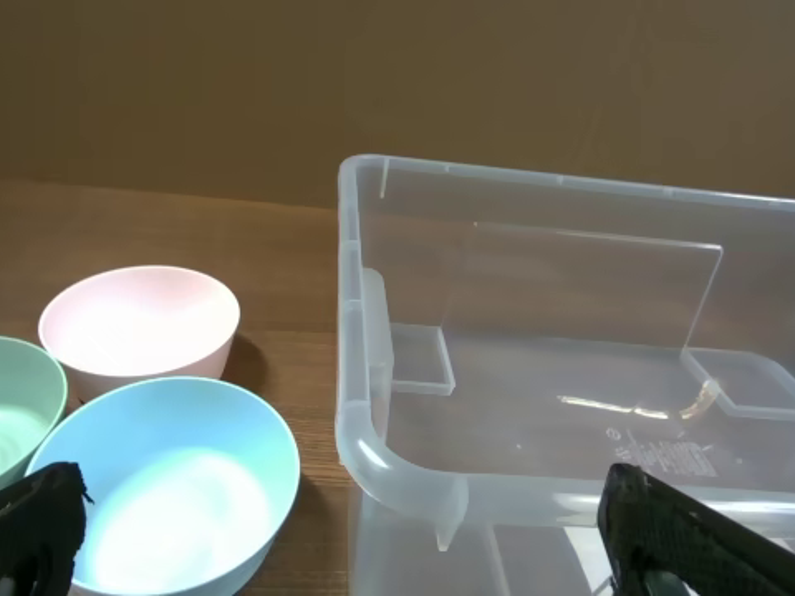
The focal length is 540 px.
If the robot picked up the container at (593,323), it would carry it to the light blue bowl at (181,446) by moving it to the left in the frame.
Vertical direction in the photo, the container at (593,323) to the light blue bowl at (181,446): down.
